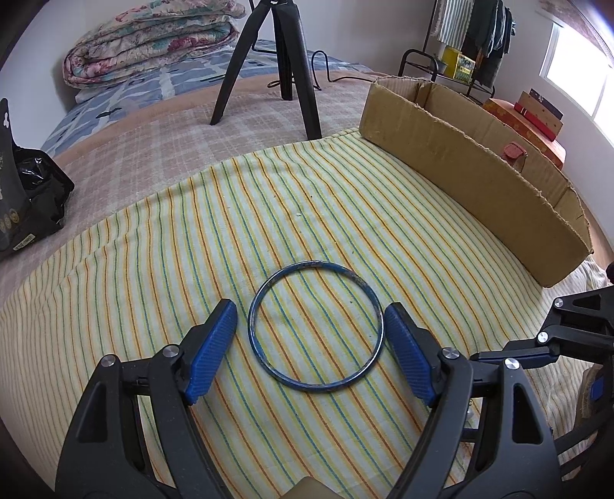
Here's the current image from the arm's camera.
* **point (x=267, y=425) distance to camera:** 8 cm
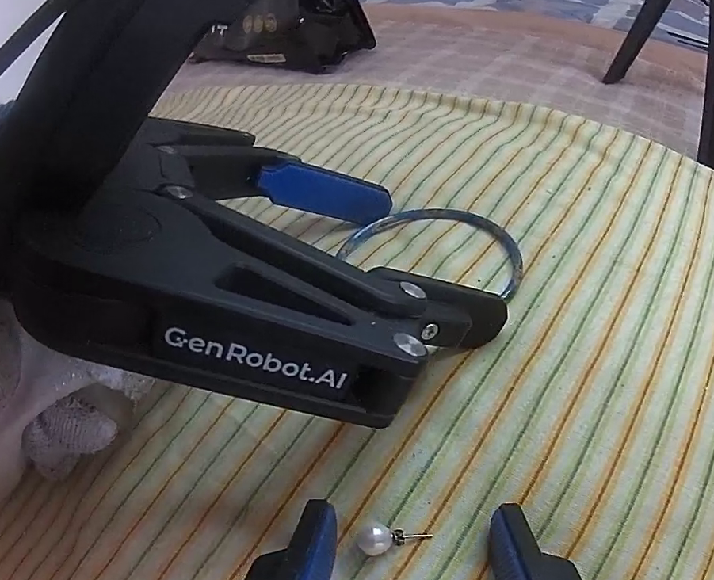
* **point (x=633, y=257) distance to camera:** 17 cm
